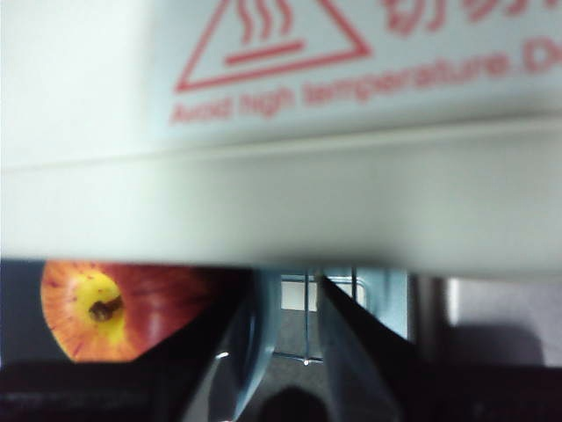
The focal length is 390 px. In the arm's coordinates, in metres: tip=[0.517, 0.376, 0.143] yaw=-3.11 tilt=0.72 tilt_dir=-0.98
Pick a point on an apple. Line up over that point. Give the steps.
Apple: at (111, 307)
Where the gripper would land: (287, 286)
Error right in the picture ≈ -0.049 m
Error up in the picture ≈ -0.006 m
Picture right, in the arm's axes = (cos(yaw), sin(yaw)) = (cos(-3.11), sin(-3.11)) = (-1.000, -0.032)
Picture up, in the arm's axes = (-sin(yaw), cos(yaw)) = (0.032, -1.000)
Move = error right × picture right + error up × picture up = -0.049 × (-1.000, -0.032) + (-0.006) × (0.032, -1.000) = (0.049, 0.008) m
Target = tip + move = (0.517, 0.376) + (0.049, 0.008) = (0.566, 0.384) m
Distance to move = √(0.049² + 0.008²) = 0.050 m
Lined up before moving (within 0.02 m)? 0.050 ≥ 0.02, so no
